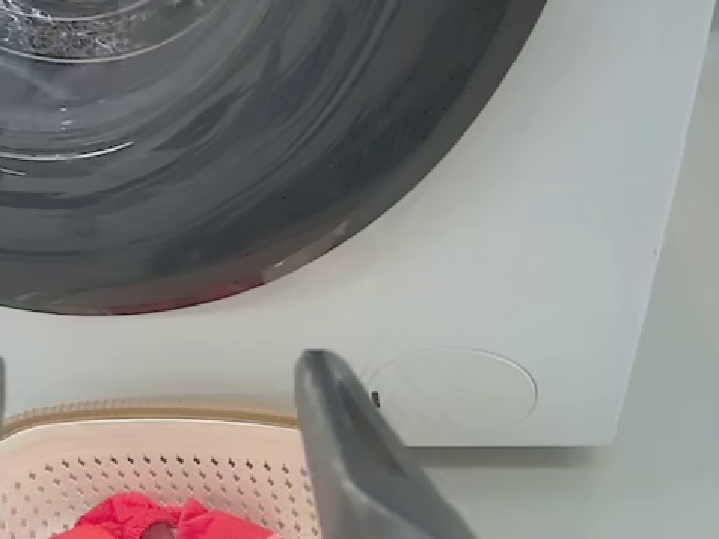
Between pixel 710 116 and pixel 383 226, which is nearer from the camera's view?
pixel 383 226

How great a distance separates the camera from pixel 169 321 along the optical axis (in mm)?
503

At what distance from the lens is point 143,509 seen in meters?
0.51

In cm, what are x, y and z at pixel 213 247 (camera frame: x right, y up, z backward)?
(-8.2, 1.3, -42.1)

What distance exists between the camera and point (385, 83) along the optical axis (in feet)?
1.21

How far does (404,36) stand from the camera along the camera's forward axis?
1.170 feet

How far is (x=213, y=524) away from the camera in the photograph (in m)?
0.50

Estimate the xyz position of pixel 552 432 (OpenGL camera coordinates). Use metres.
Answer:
(0.137, -0.121, -0.581)

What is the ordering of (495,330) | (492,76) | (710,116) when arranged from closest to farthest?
(492,76)
(495,330)
(710,116)

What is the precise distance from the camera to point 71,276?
43.3 cm

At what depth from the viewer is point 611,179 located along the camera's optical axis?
438 millimetres

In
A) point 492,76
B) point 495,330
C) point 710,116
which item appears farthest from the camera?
point 710,116

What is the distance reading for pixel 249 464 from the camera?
49.6 cm

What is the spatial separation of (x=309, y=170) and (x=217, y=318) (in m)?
0.15

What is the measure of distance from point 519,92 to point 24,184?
0.886 ft

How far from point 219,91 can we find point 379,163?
3.52 inches

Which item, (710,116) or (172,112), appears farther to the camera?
(710,116)

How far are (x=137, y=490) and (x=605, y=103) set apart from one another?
0.38m

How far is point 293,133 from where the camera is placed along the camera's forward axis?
388mm

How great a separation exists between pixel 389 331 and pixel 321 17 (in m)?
0.22

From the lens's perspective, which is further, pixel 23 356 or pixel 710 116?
pixel 710 116

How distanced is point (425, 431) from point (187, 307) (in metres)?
0.21

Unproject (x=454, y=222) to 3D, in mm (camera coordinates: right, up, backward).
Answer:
(51, 26, -452)
